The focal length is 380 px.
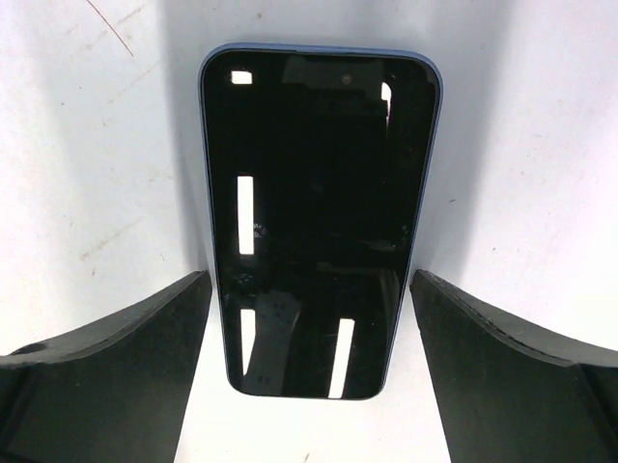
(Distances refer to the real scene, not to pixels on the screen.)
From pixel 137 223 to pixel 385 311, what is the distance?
0.10 m

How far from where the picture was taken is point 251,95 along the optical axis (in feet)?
0.36

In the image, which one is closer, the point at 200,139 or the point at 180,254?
the point at 200,139

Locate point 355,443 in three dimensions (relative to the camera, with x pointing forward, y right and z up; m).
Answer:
(0.197, 0.022, -0.110)

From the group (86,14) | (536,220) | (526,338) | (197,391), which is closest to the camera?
(526,338)

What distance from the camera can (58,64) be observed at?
112 millimetres

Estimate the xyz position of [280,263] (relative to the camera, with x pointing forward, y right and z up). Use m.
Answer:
(0.136, -0.012, -0.011)

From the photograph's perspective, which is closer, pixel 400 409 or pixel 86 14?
pixel 86 14

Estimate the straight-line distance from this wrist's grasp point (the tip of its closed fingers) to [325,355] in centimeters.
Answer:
3.5

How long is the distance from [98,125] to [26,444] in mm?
95

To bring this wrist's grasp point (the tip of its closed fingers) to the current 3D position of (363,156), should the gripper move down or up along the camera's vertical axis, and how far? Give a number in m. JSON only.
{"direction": "up", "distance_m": 0.041}

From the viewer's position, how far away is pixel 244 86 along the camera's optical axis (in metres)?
0.11

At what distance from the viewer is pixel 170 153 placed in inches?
4.92

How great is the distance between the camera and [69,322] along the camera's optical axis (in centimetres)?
16.0

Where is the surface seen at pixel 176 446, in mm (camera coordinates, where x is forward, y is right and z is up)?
(115, -42, -66)

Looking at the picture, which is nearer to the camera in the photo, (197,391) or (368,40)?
(368,40)

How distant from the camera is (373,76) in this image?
0.353ft

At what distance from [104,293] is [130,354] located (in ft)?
0.26

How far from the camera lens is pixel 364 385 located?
0.17m

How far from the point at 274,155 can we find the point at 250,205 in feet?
0.06

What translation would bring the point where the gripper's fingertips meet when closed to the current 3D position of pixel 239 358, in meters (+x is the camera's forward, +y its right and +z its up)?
(0.009, -0.030, -0.036)

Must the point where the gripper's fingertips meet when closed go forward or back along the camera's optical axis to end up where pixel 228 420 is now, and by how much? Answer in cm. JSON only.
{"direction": "forward", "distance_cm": 4.0}

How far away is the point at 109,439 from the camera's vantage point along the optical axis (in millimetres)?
79

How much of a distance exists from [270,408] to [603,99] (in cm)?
18.3

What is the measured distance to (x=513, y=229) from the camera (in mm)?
137

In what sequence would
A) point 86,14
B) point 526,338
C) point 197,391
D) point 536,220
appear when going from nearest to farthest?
1. point 526,338
2. point 86,14
3. point 536,220
4. point 197,391

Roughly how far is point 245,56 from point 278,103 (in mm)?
15
